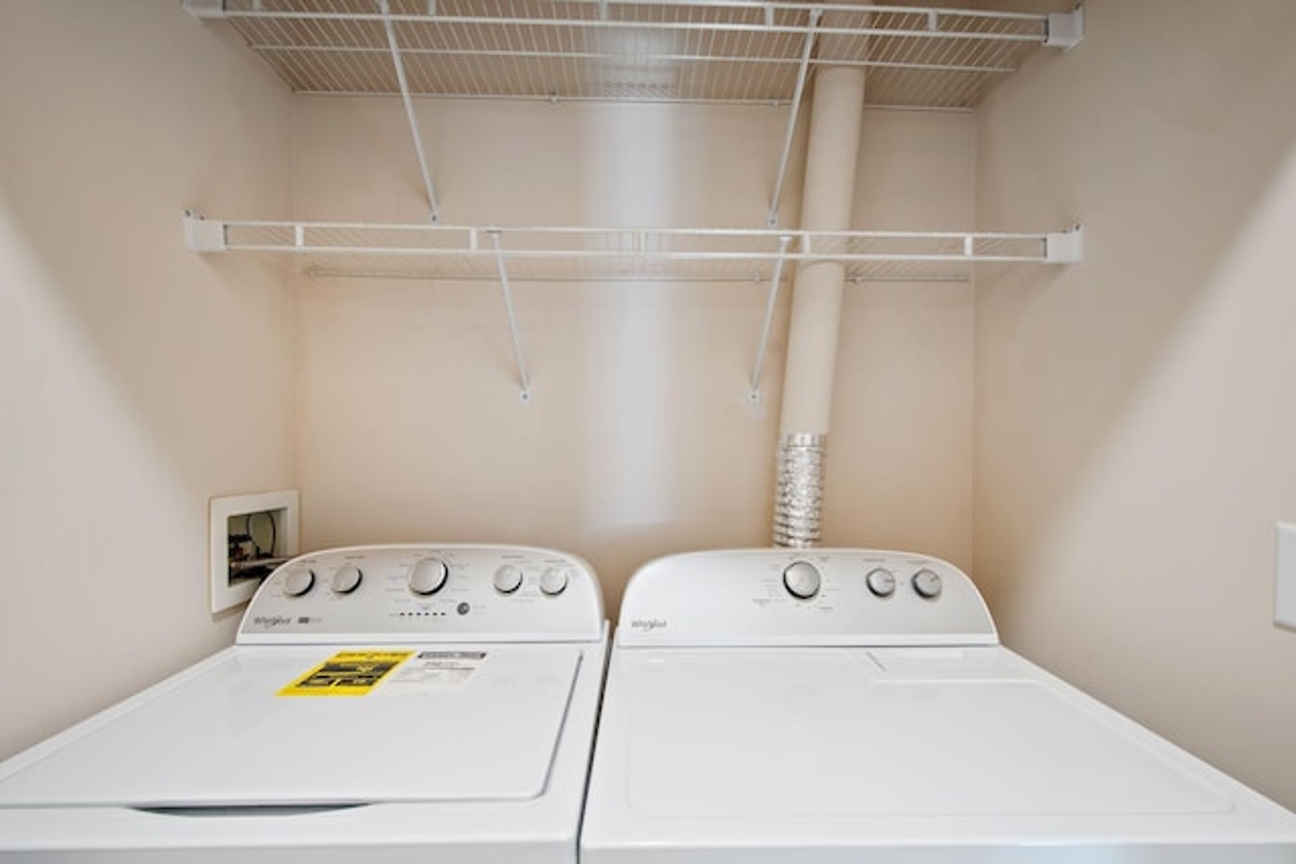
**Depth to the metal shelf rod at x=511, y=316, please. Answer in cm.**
144.9 cm

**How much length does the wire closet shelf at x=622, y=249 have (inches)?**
72.5 in

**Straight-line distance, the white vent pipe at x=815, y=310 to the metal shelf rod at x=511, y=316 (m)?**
0.580 m

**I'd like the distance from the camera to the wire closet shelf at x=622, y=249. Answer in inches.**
61.6 in

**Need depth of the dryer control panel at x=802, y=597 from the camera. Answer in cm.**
129.7 cm

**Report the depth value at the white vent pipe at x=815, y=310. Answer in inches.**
57.0 in

